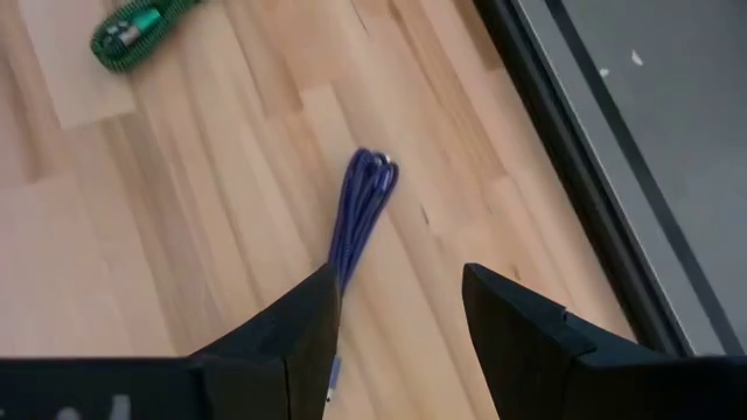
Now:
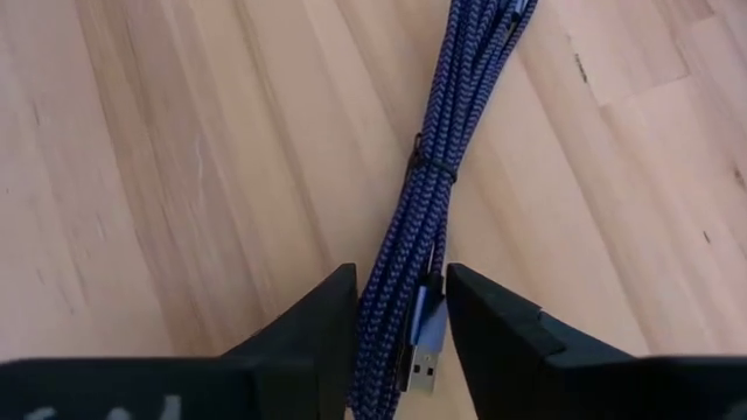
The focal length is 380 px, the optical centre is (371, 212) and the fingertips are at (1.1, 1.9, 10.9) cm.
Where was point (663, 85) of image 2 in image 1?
[474, 222]
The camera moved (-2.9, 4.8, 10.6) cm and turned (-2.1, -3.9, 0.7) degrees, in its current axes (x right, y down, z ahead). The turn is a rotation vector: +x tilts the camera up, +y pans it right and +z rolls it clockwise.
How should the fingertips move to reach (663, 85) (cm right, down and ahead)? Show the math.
Match in image 1: (474, 222)
Lens distortion: small
Corrected for the turn = (474, 222) rotated by (2.1, 3.9, -0.7) degrees = (502, 207)
Parallax in x = 502 - 663 = -161 px
Pixels from centre = 502 - 371 = 131 px
Depth = (focal length × move right - pixels from centre × move ahead) / parallax = (380 × (-2.9) - 131 × 10.6) / (-161) = (-1102 - 1388.6) / (-161) = -2490.6 / (-161) = 15.5 cm
Right of the camera ≈ 12.1 cm
Down from the camera ≈ -5.2 cm
Offset = (right, down, depth) - fingertips = (12.1, -5.2, 15.5) - (1.1, 1.9, 10.9) = (11.0, -7.1, 4.6) cm
Between the fingers? no
